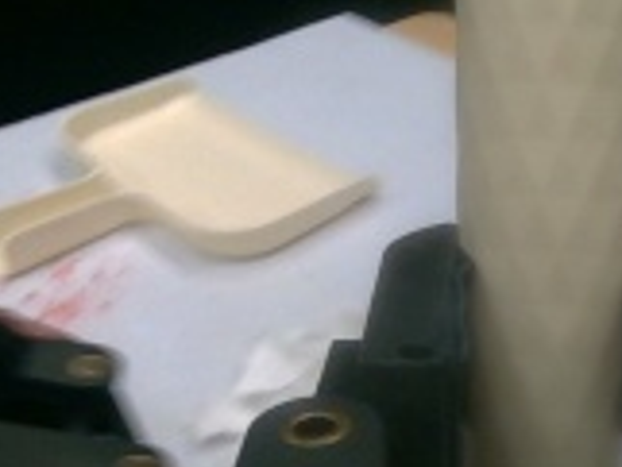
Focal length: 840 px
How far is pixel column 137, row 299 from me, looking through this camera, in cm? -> Approximately 40.7 cm.
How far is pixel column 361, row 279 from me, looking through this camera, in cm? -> Approximately 40.4 cm.
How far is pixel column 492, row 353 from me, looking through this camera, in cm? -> Approximately 9.1 cm.
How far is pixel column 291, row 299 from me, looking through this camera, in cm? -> Approximately 39.8 cm.
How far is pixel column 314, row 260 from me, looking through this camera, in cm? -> Approximately 42.1 cm.
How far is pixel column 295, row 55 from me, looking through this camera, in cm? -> Approximately 62.2 cm.
